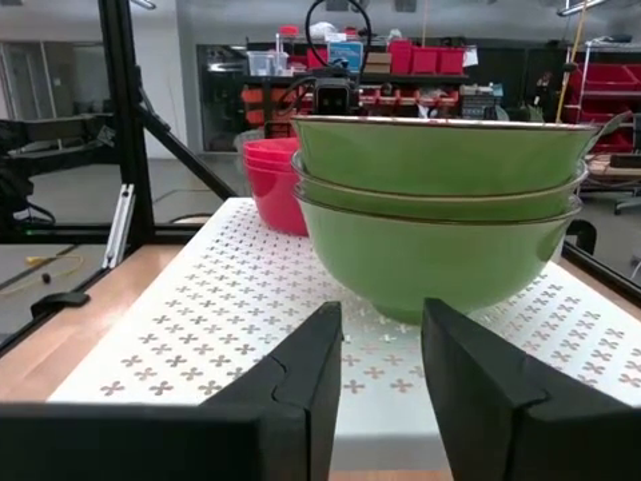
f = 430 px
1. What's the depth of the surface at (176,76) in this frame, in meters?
5.116 meters.
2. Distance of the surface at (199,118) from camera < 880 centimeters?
Yes.
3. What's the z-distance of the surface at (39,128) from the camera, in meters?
0.703 meters.
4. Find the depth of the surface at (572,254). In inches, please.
26.3 inches.
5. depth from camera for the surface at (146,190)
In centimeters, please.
76.5 centimeters.
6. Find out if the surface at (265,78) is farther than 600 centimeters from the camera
No.
